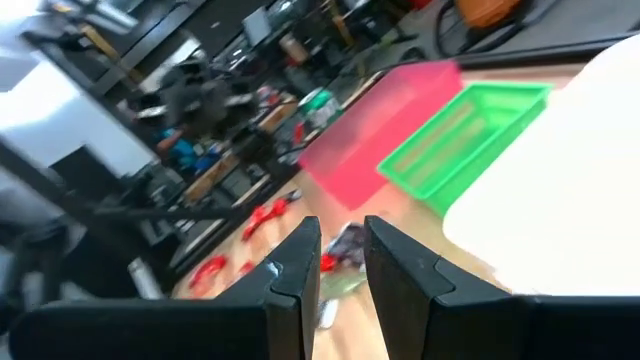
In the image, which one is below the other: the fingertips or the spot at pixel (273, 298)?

The spot at pixel (273, 298) appears below the fingertips in the image.

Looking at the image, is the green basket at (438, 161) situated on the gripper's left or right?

From what I can see, right.

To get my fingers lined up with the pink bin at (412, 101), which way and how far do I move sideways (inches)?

About 4.5 in right, I think.

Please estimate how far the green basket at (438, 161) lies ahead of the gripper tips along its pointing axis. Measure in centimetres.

Looks like 27.4 cm.

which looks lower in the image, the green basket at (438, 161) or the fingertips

The fingertips are lower in the image.

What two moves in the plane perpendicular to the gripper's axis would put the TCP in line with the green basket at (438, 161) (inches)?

You'd move 5.2 in right and 2.5 in down.

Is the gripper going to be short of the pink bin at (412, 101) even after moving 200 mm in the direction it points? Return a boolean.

True

